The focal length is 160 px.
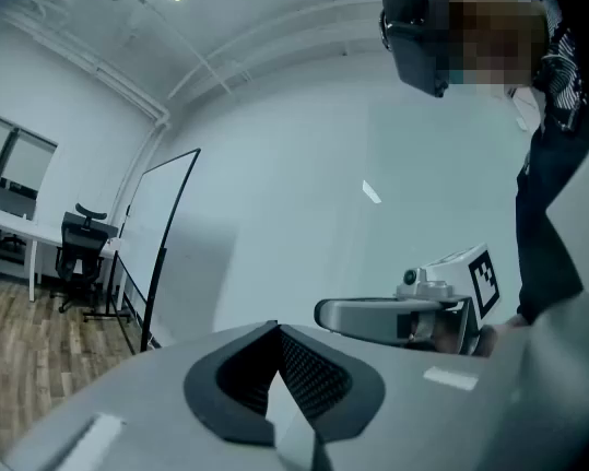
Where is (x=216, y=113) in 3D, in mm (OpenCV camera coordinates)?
(-1016, -1705, 1824)

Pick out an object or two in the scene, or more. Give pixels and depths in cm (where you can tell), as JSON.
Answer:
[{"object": "wooden floor", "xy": [3, 349]}, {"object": "white desk", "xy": [2, 221]}, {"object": "whiteboard", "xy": [157, 239], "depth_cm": 71.2}]

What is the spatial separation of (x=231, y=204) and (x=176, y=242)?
738 mm

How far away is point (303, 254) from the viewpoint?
0.860 metres

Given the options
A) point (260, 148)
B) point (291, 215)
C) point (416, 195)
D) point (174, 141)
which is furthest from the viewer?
point (174, 141)

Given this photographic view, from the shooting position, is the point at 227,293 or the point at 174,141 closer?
the point at 227,293

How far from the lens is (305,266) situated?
0.838 meters

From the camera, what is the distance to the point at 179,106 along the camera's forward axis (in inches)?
80.89

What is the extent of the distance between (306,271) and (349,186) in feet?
1.676

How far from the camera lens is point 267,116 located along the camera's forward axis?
4.411 feet

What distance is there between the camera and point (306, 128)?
111.0 centimetres

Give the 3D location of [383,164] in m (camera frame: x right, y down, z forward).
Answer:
(0.488, -0.390, 0.825)

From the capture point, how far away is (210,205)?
127.5 centimetres

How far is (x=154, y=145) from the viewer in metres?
1.890

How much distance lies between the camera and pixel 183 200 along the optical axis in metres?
1.496

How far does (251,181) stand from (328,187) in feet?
1.875

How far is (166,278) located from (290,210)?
1356mm

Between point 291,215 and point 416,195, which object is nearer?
point 416,195
